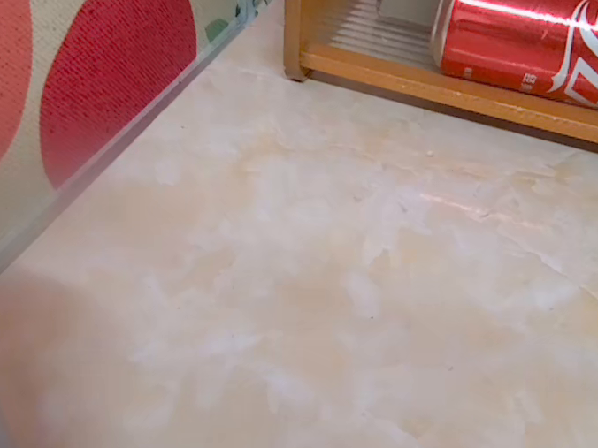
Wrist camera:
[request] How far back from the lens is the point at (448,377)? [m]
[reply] 0.238
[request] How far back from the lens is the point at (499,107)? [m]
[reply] 0.339
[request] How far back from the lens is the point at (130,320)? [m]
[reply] 0.251
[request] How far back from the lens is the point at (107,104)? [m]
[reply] 0.403
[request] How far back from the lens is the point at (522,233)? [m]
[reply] 0.300
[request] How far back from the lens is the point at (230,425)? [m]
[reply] 0.219
